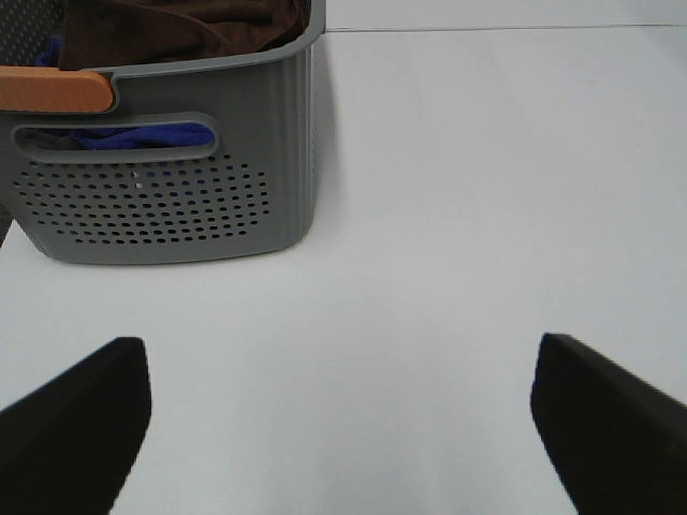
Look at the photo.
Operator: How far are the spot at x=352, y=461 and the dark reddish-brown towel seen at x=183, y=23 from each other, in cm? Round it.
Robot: around 37 centimetres
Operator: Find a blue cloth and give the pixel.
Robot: x=139, y=137
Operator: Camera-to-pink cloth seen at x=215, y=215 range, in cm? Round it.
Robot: I don't see a pink cloth.
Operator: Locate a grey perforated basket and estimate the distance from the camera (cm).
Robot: x=161, y=192, 37 centimetres
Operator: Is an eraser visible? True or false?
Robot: false
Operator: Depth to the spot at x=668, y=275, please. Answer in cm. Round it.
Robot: around 45 centimetres
